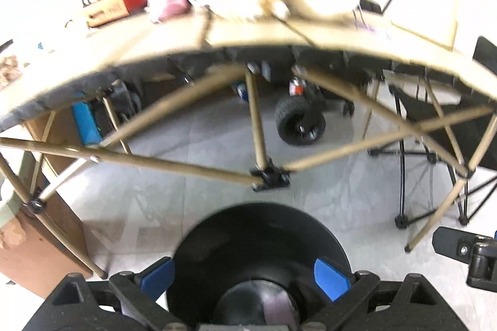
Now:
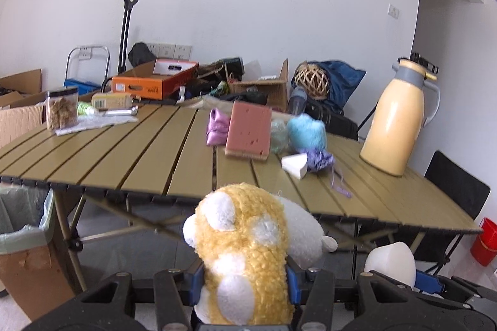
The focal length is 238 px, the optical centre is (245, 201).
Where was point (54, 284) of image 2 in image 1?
[44, 255]
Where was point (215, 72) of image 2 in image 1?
out of view
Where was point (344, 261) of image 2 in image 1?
[390, 166]
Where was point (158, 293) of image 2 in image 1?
on the gripper
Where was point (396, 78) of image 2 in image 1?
out of view
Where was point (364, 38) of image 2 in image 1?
out of view
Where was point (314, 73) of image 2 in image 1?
out of view
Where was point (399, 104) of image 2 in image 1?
out of view
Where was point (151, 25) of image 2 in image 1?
out of view
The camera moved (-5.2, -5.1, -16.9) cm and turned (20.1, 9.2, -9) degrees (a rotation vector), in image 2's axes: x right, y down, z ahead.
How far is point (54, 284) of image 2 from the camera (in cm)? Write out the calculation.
In image 1: (44, 255)
Lens distortion: too large to triangulate
Depth by eye ≈ 42.2 cm
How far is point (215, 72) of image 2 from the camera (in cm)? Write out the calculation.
In image 1: out of view, so can't triangulate
Depth by eye ≈ 101.3 cm
